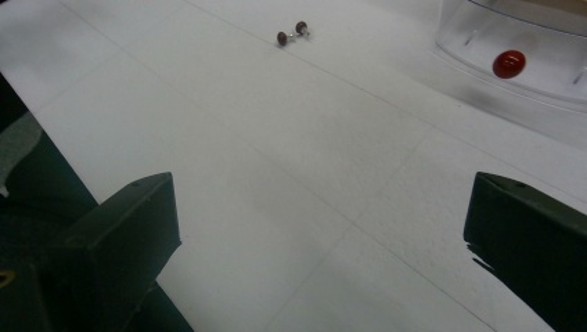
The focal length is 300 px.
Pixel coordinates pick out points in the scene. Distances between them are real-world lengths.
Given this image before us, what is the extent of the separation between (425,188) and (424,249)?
0.128ft

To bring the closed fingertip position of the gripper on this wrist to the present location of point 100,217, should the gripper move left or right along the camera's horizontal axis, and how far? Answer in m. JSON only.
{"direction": "left", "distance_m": 0.051}

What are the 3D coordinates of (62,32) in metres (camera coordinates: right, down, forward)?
(-0.271, -0.157, 0.352)

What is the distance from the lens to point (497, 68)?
191 millimetres

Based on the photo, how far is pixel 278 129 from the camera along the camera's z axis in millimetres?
233

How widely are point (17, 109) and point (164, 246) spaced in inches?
13.19

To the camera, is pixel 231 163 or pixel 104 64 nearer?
pixel 231 163

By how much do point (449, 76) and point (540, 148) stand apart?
0.08 m

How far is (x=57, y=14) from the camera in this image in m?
0.37

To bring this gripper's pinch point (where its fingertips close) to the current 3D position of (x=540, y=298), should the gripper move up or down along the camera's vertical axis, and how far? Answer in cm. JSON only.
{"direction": "down", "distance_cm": 2.6}

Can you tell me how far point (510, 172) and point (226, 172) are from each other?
0.19m

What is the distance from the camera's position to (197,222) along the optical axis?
20.7 cm

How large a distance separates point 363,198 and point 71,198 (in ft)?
0.73

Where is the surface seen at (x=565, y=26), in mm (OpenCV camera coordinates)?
(215, -110, 237)

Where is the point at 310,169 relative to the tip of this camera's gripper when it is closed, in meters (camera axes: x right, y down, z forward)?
(0.004, -0.004, 0.099)

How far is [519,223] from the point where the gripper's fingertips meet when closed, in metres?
0.06

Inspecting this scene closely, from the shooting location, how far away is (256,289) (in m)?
0.18

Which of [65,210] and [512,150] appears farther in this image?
[65,210]

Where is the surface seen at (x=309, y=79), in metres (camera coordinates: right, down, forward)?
(0.014, -0.072, 0.253)

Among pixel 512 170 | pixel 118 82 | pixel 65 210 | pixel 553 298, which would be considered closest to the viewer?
pixel 553 298

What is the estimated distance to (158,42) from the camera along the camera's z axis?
0.32m

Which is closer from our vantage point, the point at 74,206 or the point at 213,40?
the point at 74,206

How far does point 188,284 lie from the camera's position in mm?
187

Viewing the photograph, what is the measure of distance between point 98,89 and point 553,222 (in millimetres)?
347

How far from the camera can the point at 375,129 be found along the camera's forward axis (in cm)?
21.8

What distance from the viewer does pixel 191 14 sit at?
0.33m

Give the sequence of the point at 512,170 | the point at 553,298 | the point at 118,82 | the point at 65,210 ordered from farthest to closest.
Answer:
the point at 118,82, the point at 65,210, the point at 512,170, the point at 553,298
